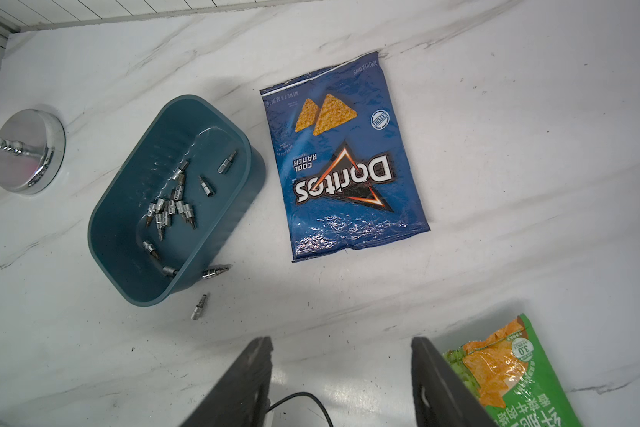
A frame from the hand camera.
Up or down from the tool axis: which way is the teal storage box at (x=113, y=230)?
down

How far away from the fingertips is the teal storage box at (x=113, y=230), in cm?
42.8

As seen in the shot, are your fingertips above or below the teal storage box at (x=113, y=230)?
below

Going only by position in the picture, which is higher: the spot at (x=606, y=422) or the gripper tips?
the gripper tips

